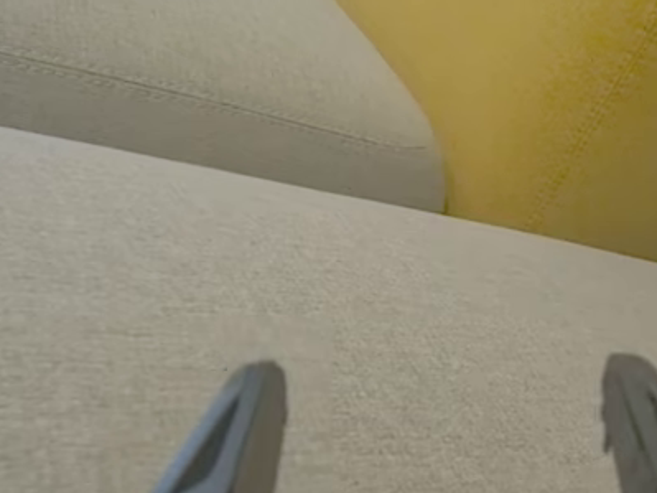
[request] From this vantage point, how far off is the point at column 89, row 429?
[reply] ~19.0 cm
[request] How far away from the viewer does the point at column 285, row 305 sit?
[reply] ~26.4 cm
[request] Compute the depth of the point at column 652, row 33 in camera coordinates.
[reply] ~55.6 cm
[request] Tell me whether the point at column 239, row 193 is closer to the camera than the point at column 563, row 155.
[reply] Yep
[request] depth of the point at column 94, row 10
[reply] ~50.1 cm
[request] Guess how far the point at column 173, row 173 is from the lens.
[reply] ~34.2 cm
